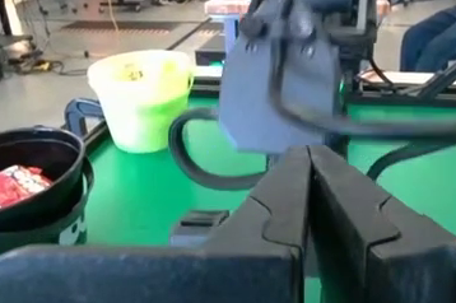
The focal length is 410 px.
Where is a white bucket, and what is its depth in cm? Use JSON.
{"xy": [144, 102], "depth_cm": 55.4}
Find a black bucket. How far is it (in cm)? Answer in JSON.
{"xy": [45, 148], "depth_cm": 41.9}
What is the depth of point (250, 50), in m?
0.206
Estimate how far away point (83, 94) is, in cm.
317.0
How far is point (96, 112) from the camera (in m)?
0.665
